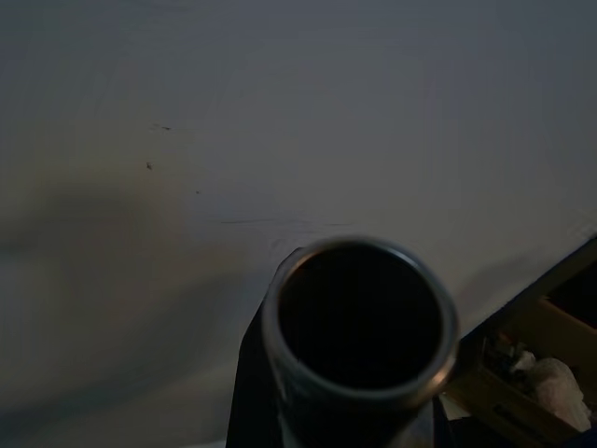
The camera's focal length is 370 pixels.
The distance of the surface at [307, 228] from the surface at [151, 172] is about 11.7 centimetres.
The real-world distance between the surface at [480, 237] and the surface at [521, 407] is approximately 65.3 centimetres.
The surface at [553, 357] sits 90.0 centimetres from the camera.
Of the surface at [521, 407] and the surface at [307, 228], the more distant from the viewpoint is the surface at [521, 407].
